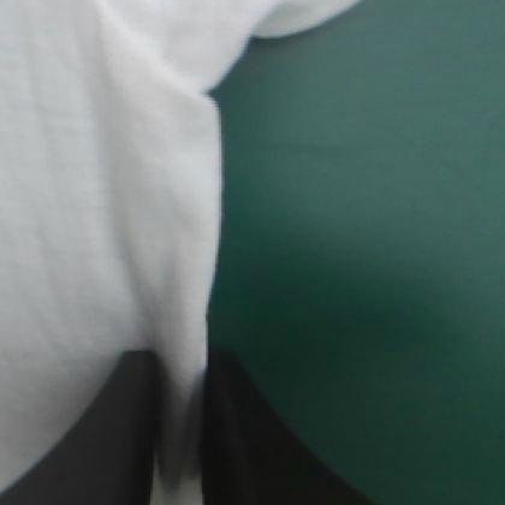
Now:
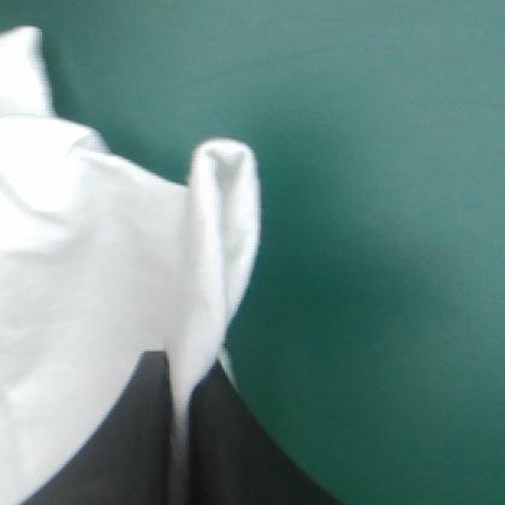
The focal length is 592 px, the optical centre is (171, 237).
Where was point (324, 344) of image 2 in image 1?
[429, 433]
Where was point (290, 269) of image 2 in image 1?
[401, 327]
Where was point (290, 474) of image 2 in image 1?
on the gripper
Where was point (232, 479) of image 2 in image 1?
on the gripper
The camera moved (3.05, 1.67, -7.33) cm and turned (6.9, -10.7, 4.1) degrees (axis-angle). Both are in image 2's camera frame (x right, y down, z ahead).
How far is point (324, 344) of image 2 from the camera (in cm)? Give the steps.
In image 1: (429, 433)
Lens distortion: small
With the camera's turn undone = (429, 433) rotated by (-6.9, 10.7, -4.1) degrees = (612, 517)
Disparity in x = 612 - 324 = 288 px
Pixels from centre = 612 - 171 = 441 px
Depth = (focal length * move right - pixels from centre * move ahead) / disparity = (592 * 3.05 - 441 * (-7.33)) / 288 = (1805.6 - (-3232.53)) / 288 = 5038.13 / 288 = 17.5 cm
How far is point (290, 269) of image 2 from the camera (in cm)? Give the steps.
In image 1: (401, 327)
Lens distortion: small
With the camera's turn undone = (401, 327) rotated by (-6.9, 10.7, -4.1) degrees = (558, 392)
Disparity in x = 558 - 290 = 268 px
Pixels from centre = 558 - 171 = 387 px
Depth = (focal length * move right - pixels from centre * move ahead) / disparity = (592 * 3.05 - 387 * (-7.33)) / 268 = (1805.6 - (-2836.71)) / 268 = 4642.31 / 268 = 17.3 cm
